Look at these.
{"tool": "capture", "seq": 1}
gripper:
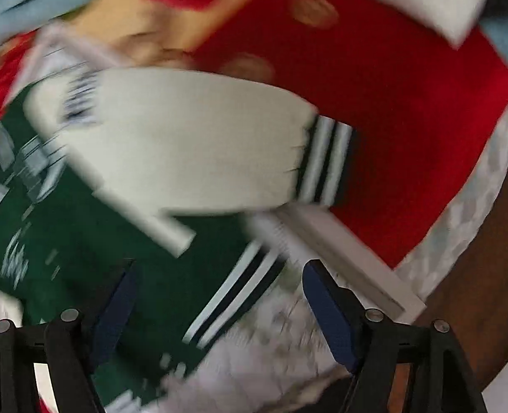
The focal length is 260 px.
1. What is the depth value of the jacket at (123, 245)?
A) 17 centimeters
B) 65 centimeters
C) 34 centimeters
C
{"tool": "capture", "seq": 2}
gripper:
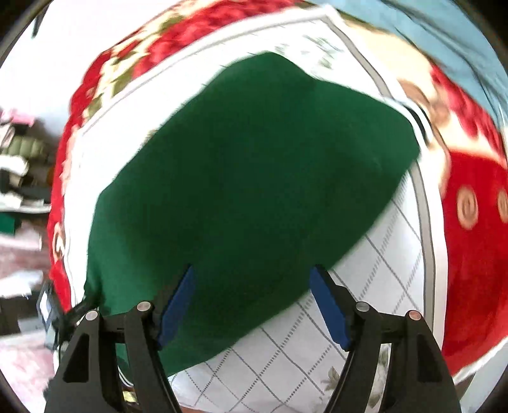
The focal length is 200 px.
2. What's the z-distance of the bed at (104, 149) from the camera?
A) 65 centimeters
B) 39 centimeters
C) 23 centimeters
B
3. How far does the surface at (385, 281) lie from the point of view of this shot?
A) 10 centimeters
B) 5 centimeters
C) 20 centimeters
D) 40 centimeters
C
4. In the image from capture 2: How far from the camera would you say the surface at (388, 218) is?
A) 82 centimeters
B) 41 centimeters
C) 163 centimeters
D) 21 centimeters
D
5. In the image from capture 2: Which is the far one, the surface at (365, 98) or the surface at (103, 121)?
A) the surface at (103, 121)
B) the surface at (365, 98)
A
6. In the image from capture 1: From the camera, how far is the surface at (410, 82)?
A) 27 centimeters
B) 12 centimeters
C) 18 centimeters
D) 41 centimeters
A
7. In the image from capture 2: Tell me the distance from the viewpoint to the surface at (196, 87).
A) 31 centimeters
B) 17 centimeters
A
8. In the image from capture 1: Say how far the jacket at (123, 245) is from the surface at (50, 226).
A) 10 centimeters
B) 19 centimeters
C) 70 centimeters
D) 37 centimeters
B
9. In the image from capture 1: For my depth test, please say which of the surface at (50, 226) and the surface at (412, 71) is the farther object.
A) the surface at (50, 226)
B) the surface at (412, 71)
A
